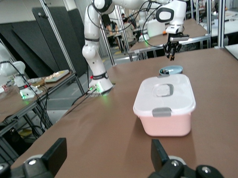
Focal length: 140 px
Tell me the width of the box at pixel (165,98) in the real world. Just about 24.0 centimetres.
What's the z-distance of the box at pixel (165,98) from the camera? 59.9 centimetres or so.
